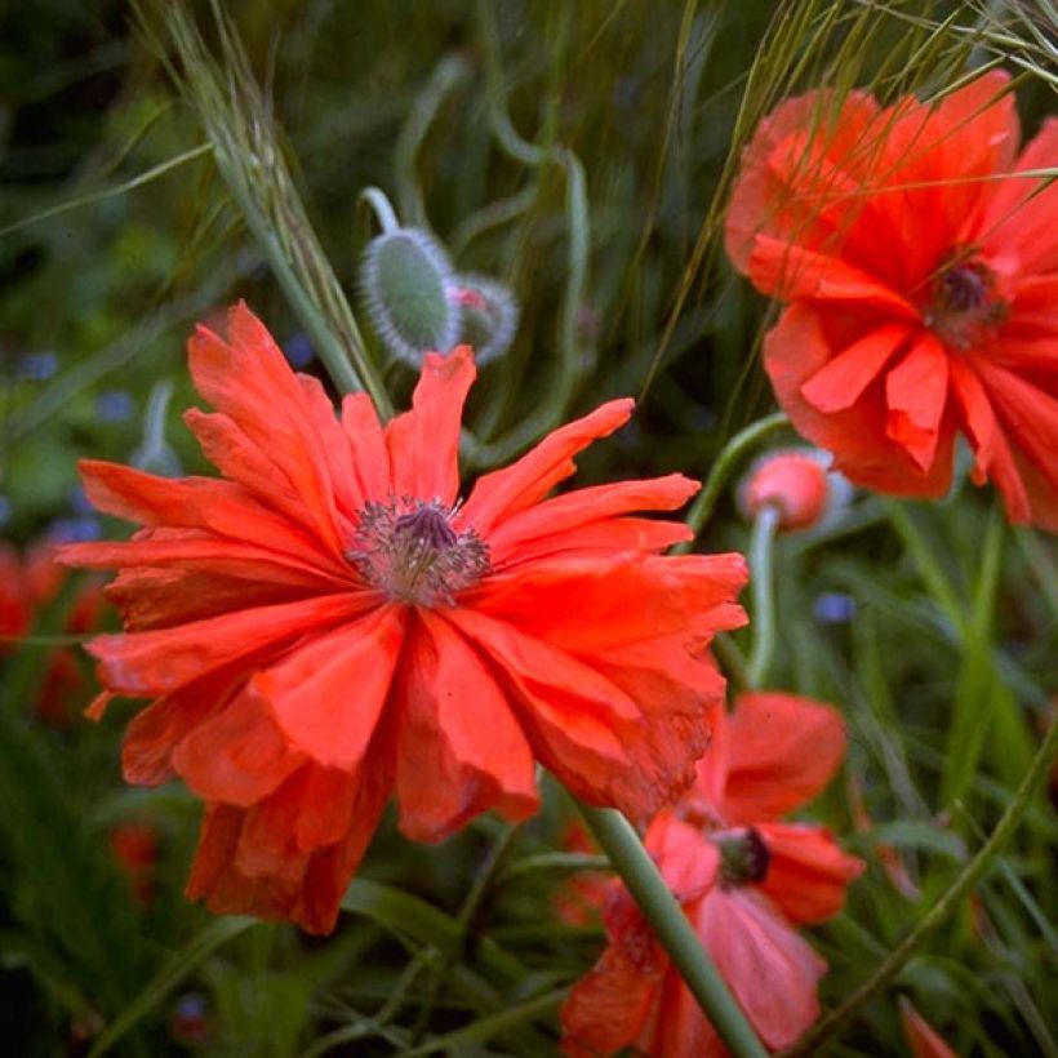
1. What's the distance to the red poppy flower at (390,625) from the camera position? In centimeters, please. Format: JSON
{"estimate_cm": 33.9}
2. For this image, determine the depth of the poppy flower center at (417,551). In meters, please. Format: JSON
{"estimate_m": 0.348}
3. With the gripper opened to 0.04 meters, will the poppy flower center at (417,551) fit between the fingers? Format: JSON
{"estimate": true}
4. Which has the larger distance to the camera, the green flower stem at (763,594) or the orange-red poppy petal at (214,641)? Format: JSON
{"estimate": "green flower stem"}
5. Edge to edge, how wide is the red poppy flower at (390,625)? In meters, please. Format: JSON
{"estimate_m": 0.086}
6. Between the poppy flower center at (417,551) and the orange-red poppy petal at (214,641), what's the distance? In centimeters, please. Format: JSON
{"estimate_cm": 3.6}
